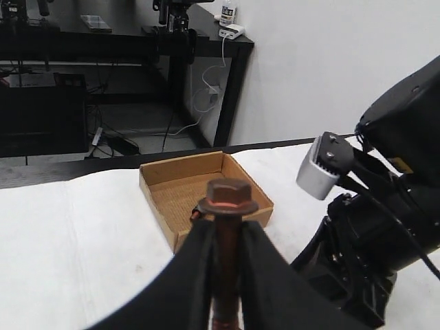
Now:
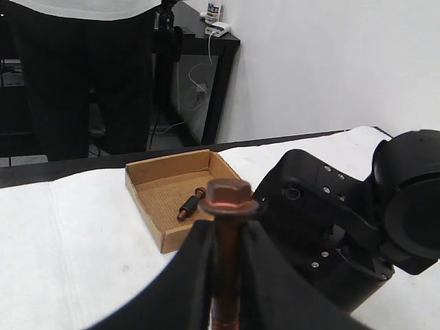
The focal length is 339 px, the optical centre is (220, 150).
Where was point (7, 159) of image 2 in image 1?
[23, 158]
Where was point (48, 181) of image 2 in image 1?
[63, 180]
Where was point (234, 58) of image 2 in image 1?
[247, 60]
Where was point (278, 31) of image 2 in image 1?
[293, 33]
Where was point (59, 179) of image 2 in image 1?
[74, 178]
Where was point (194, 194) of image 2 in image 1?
[207, 195]
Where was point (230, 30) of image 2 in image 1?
[244, 32]
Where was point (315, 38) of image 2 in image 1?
[331, 40]
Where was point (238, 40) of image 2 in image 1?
[252, 43]
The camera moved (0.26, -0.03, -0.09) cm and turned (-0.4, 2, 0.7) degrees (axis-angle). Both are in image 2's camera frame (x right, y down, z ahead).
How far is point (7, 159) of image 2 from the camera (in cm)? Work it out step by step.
In image 1: (23, 158)
Lens distortion: small
Corrected for the turn = (23, 158) rotated by (0.4, -2, -0.7) degrees = (7, 158)
Shift in y = 158 - 159 = -1 px, too small to triangulate
Estimated depth ≈ 158.2 cm
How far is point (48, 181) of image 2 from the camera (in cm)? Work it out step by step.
In image 1: (63, 180)
Lens distortion: small
Corrected for the turn = (63, 180) rotated by (0.4, -2, -0.7) degrees = (49, 180)
Shift in x = 49 - 48 = 1 px, too small to triangulate
Estimated depth ≈ 51.2 cm
